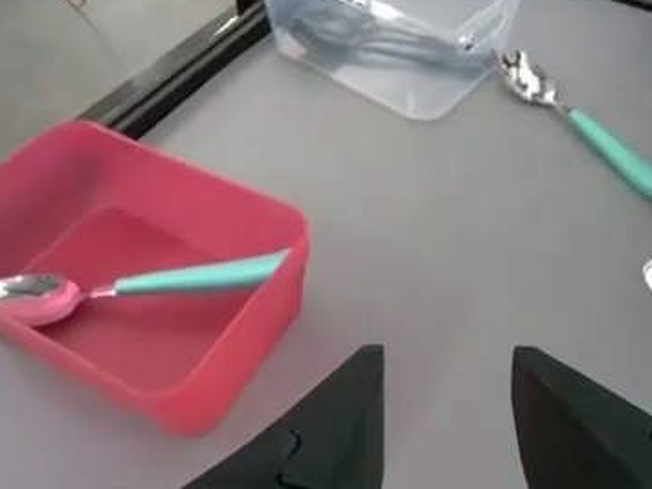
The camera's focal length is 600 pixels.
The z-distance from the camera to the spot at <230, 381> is 12 inches.
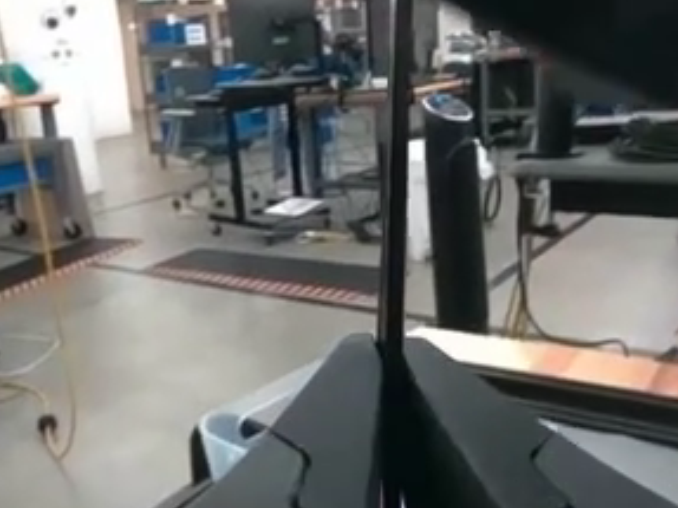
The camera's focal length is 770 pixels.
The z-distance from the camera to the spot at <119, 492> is 89 inches.
